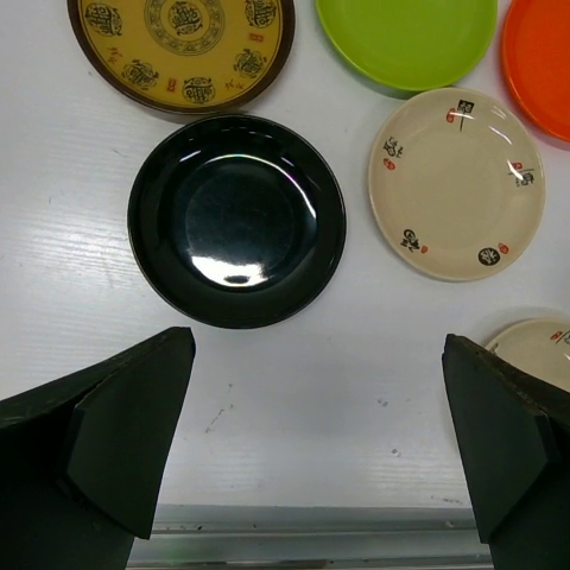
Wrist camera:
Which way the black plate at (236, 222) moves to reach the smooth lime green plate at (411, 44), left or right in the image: right.
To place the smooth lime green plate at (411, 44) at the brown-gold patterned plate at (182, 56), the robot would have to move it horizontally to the left in the image.
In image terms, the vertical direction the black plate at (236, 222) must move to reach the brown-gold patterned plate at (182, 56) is up.
